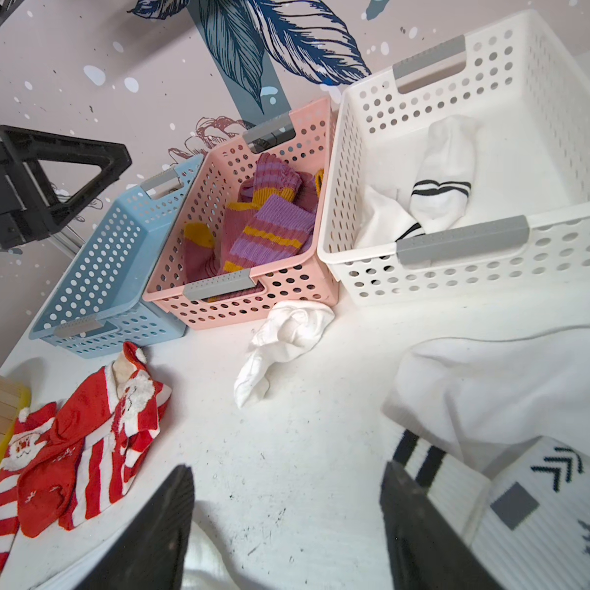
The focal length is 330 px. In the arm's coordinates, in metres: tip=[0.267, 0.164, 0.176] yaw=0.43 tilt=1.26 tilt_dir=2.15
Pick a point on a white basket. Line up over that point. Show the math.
White basket: at (566, 183)
Spot straight below the gripper: (400, 561)
Offset right in the picture ~ 0.207 m
Offset up in the picture ~ 0.244 m
Picture right, in the arm's axes = (cos(yaw), sin(yaw)) = (cos(0.43), sin(0.43)) = (0.909, 0.417)
Picture up, in the arm's axes = (-sin(yaw), cos(yaw)) = (-0.417, 0.909)
Move = offset right * picture right + offset up * picture up = 0.207 * (0.909, 0.417) + 0.244 * (-0.417, 0.909) = (0.086, 0.308) m
New position = tip + move = (0.267, 0.164) + (0.086, 0.308) = (0.353, 0.472) m
Distance to move = sqrt(0.086**2 + 0.308**2) = 0.320 m
Lined up to begin with (within 0.02 m)? 0.320 >= 0.02, so no
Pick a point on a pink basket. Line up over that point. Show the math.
Pink basket: at (297, 277)
Spot straight below the gripper: (400, 561)
Offset right in the picture ~ -0.037 m
Offset up in the picture ~ 0.192 m
Picture right, in the arm's axes = (cos(yaw), sin(yaw)) = (cos(0.43), sin(0.43)) = (0.909, 0.417)
Picture up, in the arm's axes = (-sin(yaw), cos(yaw)) = (-0.417, 0.909)
Move = offset right * picture right + offset up * picture up = -0.037 * (0.909, 0.417) + 0.192 * (-0.417, 0.909) = (-0.114, 0.159) m
New position = tip + move = (0.267, 0.164) + (-0.114, 0.159) = (0.153, 0.323) m
Distance to move = sqrt((-0.114)**2 + 0.159**2) = 0.196 m
Lined up to begin with (within 0.02 m)? 0.196 >= 0.02, so no
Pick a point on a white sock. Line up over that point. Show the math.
White sock: at (441, 189)
Spot straight below the gripper: (400, 561)
Offset right in the picture ~ 0.112 m
Offset up in the picture ~ 0.278 m
Picture right, in the arm's axes = (cos(yaw), sin(yaw)) = (cos(0.43), sin(0.43)) = (0.909, 0.417)
Picture up, in the arm's axes = (-sin(yaw), cos(yaw)) = (-0.417, 0.909)
Move = offset right * picture right + offset up * picture up = 0.112 * (0.909, 0.417) + 0.278 * (-0.417, 0.909) = (-0.014, 0.299) m
New position = tip + move = (0.267, 0.164) + (-0.014, 0.299) = (0.253, 0.463) m
Distance to move = sqrt((-0.014)**2 + 0.299**2) = 0.299 m
Lined up to begin with (within 0.02 m)? 0.299 >= 0.02, so no
